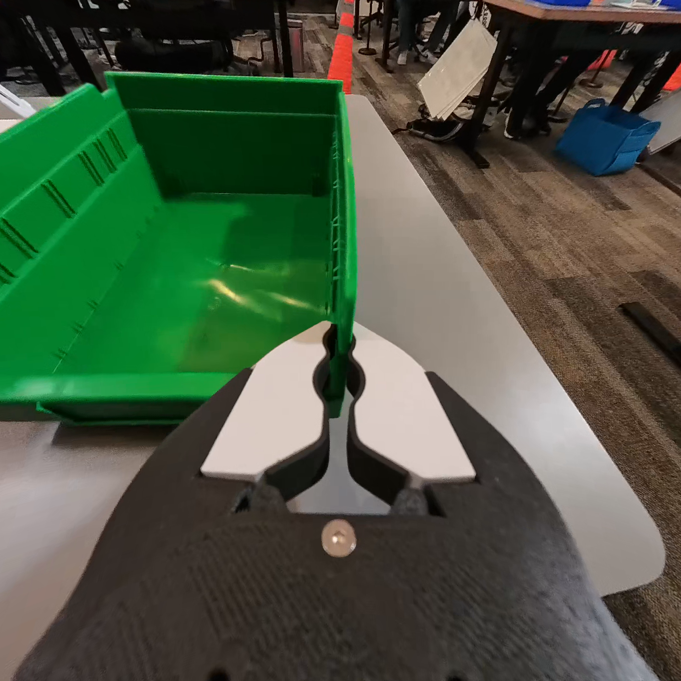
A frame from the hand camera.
(1) Is the gap between the camera and the point at (x=27, y=283) smaller than 76 mm?
Solution: no
(2) Looking at this photo, is the point at (x=77, y=247) or the point at (x=328, y=481) farther from where the picture was taken?
Solution: the point at (x=77, y=247)
(3) From the camera, how far is the point at (x=676, y=487)?
Solution: approx. 821 mm
